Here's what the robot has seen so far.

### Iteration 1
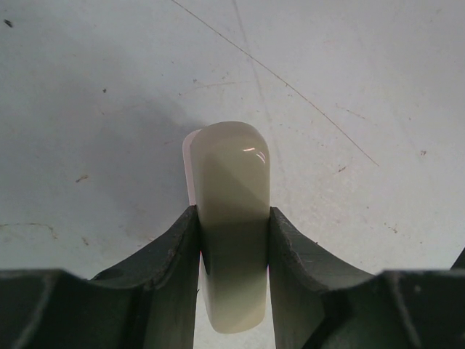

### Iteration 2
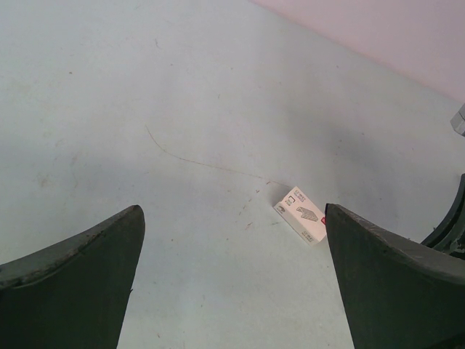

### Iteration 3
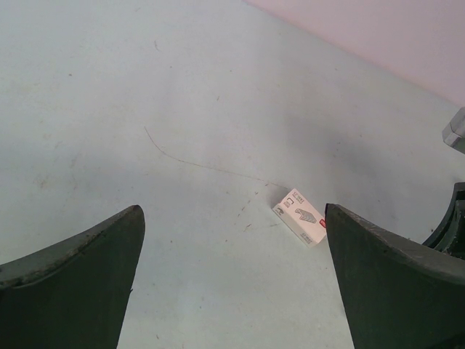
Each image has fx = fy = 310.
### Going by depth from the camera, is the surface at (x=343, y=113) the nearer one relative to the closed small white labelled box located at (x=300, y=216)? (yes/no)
No.

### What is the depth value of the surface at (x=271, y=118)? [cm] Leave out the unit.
40.4

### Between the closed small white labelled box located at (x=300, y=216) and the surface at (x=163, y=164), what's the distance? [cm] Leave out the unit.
14.2

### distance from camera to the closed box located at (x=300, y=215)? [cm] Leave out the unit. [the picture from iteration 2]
30.3

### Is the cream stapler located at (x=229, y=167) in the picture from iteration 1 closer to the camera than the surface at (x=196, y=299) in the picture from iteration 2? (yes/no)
Yes.

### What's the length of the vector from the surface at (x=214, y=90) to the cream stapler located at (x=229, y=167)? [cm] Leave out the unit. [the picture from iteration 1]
9.4

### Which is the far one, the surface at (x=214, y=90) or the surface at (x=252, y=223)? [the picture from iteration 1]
surface at (x=214, y=90)

